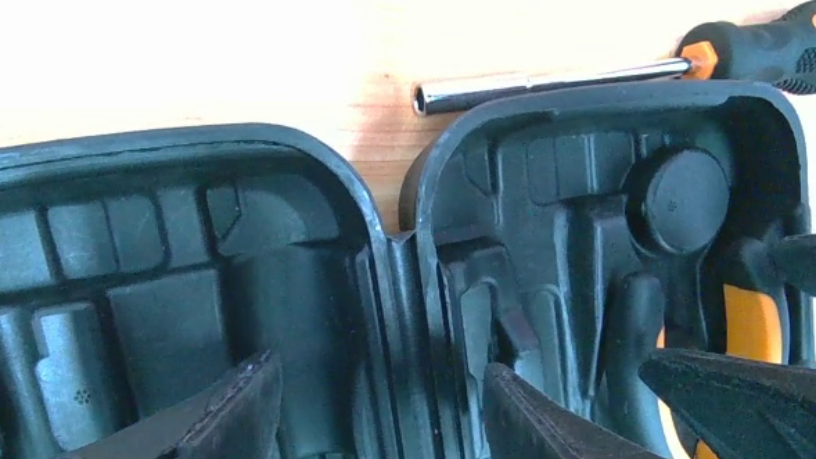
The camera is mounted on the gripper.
Prompt: Work out how far left or right the black tool case near (161, 304) is from the claw.
Response: 56 mm left

Prompt: Work out how far left or right the screwdriver near (775, 53) is from the claw.
Response: 129 mm right

Prompt: What's the along-axis gap between the gripper tips and the screwdriver near (775, 53)?
Response: ~98 mm

